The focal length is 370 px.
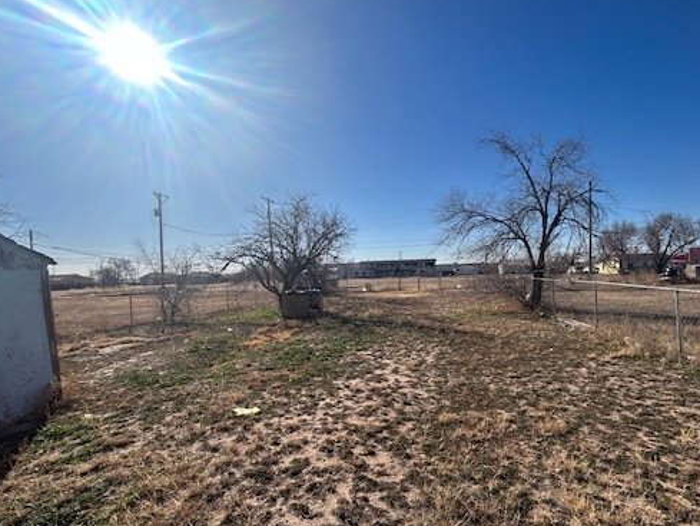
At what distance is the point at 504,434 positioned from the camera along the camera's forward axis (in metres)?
3.51

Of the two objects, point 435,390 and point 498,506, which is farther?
point 435,390

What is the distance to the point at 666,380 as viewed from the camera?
4.77 m

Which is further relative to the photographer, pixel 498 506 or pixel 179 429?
pixel 179 429

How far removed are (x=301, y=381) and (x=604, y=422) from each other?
14.0 feet

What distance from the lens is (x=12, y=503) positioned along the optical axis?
3.02 m

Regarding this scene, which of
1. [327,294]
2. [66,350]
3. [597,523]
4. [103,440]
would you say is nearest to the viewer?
[597,523]

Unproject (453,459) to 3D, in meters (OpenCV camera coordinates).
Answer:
(0.95, 1.80, 3.12)

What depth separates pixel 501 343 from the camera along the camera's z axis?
26.0 feet

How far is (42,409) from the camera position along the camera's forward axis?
5252 mm

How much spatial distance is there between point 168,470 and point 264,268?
14.2 m

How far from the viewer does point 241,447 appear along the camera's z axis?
12.1 ft

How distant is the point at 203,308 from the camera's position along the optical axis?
793 inches

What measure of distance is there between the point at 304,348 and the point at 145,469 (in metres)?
5.34

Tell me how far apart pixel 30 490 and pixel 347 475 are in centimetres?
267

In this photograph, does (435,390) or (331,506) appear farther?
(435,390)

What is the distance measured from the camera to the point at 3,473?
358 centimetres

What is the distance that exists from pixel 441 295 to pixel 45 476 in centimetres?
2049

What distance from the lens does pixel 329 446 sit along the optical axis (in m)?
3.60

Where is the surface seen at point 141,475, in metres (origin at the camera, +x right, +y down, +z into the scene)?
(-1.83, 1.90, 3.28)

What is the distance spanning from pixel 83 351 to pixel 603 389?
11505 millimetres

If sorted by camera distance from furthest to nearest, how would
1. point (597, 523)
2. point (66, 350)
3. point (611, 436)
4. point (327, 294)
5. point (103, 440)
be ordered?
point (327, 294) → point (66, 350) → point (103, 440) → point (611, 436) → point (597, 523)

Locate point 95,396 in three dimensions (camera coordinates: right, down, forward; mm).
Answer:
(-3862, 2089, 5834)
